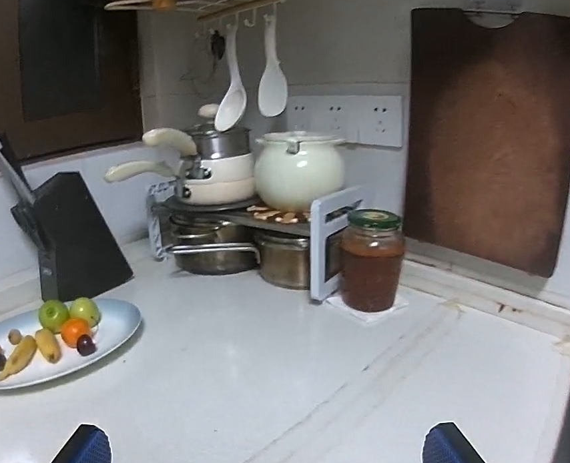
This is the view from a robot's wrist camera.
Prompt: More than 1.1 m between the camera and the spot at pixel column 39, row 233?
[A] Yes
[B] No
Response: [B]

Prompt: More than 0.33 m between the camera and the spot at pixel column 71, row 93?
[A] Yes
[B] No
Response: [A]

Prompt: From this vantage point, how far off is the spot at pixel column 108, row 362?
[A] 0.498 m
[B] 0.862 m
Response: [A]

Prompt: Distance from camera: which is greater, the spot at pixel column 340, row 456 or the spot at pixel column 187, row 263?
[A] the spot at pixel column 187, row 263
[B] the spot at pixel column 340, row 456
Response: [A]

Prompt: Note to self: check how much farther the spot at pixel column 527, row 219 is from the camera than the spot at pixel column 325, row 457.
[A] 0.114 m
[B] 0.193 m
[C] 0.067 m
Response: [B]

